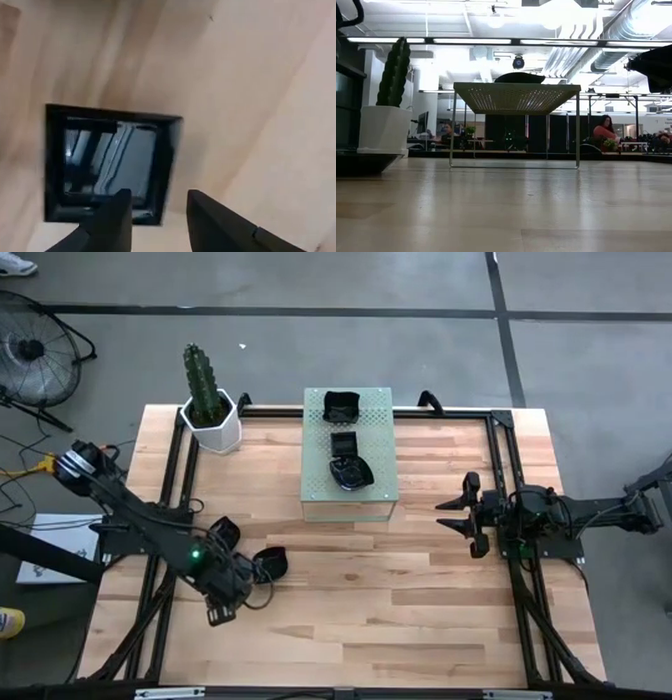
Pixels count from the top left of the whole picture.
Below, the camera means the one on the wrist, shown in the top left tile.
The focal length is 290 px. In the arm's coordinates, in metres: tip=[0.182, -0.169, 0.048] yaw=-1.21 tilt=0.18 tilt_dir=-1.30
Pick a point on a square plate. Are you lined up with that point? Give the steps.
Square plate: pixel (109, 161)
Where the gripper would land: (142, 160)
Gap right in the image ~ -0.017 m
Gap up in the image ~ 0.000 m
Image right, in the arm's axes = (cos(yaw), sin(yaw)) = (cos(-1.21), sin(-1.21)) = (0.353, -0.936)
Image up, in the arm's axes = (-sin(yaw), cos(yaw)) = (0.936, 0.353)
Move = gap right * image right + gap up * image up = -0.017 * (0.353, -0.936) + 0.000 * (0.936, 0.353) = (-0.006, 0.016) m
Goal = tip + move = (0.182, -0.169) + (-0.006, 0.016) = (0.176, -0.153) m
Length of the move = sqrt((-0.006)**2 + 0.016**2) = 0.017 m
Lined up (within 0.02 m)? 0.017 < 0.02, so yes
